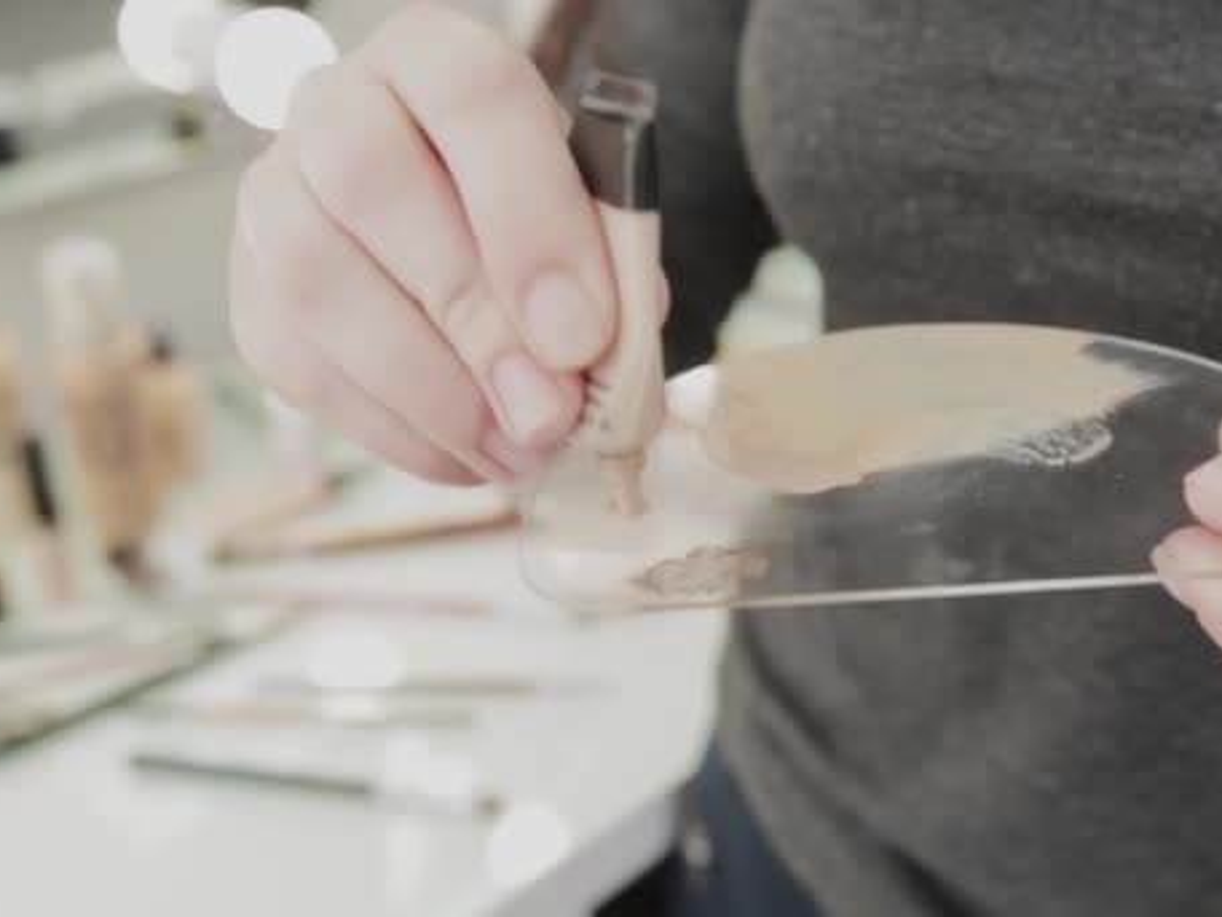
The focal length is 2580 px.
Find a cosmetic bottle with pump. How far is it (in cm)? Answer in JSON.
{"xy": [100, 395], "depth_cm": 93.4}
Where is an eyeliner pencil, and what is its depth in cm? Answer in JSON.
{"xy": [314, 784], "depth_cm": 77.2}
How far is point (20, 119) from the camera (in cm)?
95.8
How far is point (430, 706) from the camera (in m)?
0.827
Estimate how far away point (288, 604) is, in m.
0.905
